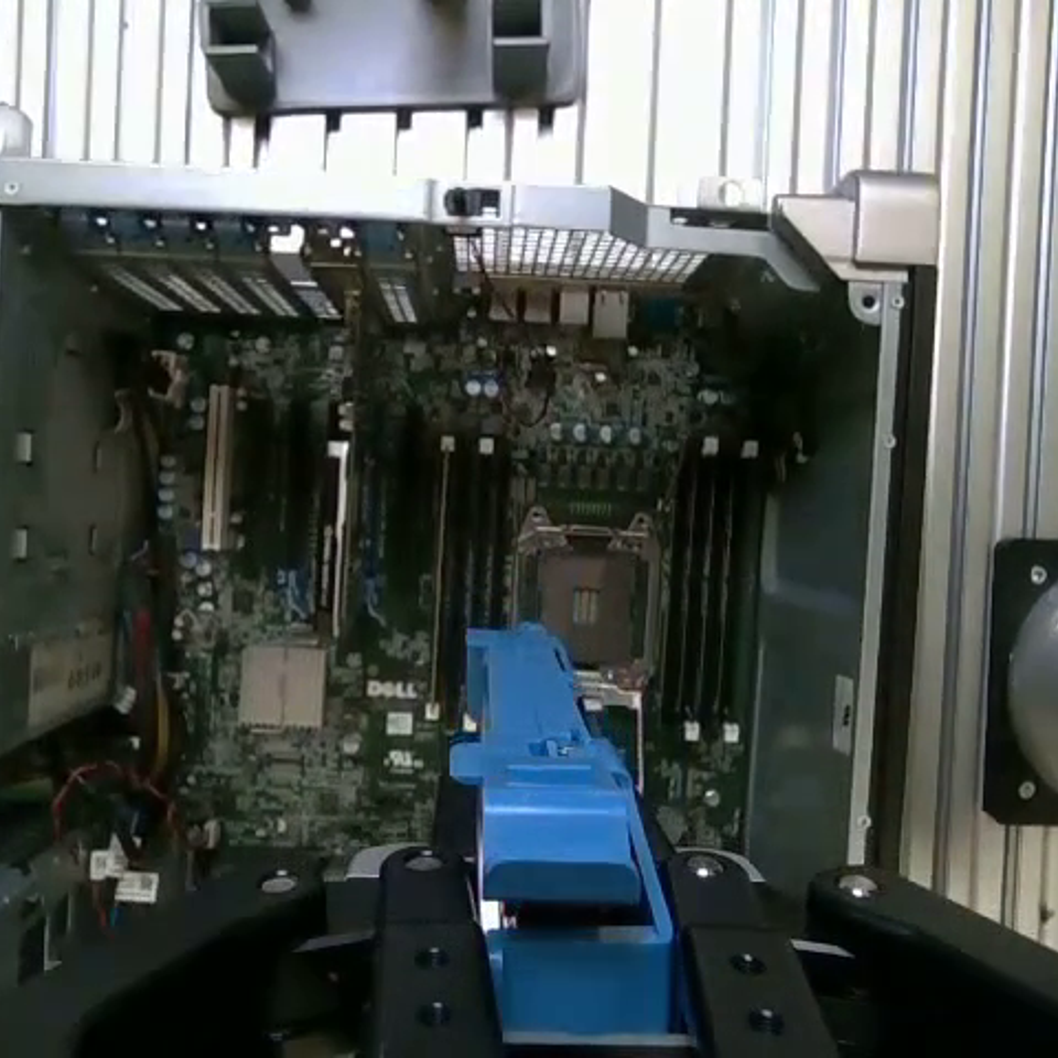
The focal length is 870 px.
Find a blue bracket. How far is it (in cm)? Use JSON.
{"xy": [563, 825], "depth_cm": 10.2}
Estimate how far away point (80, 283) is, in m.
0.375
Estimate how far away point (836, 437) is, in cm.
36.5
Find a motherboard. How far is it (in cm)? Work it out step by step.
Pixel: (635, 450)
Opposite edges: (176, 587), (753, 578)
Apparent size = √((753 − 176)² + (587 − 578)²) = 577 px
Real size ≈ 30.8 cm
Distance from the camera = focal length × real size / apparent size = 870 × 30.8 / 577 = 46.4 cm
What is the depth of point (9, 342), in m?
0.325
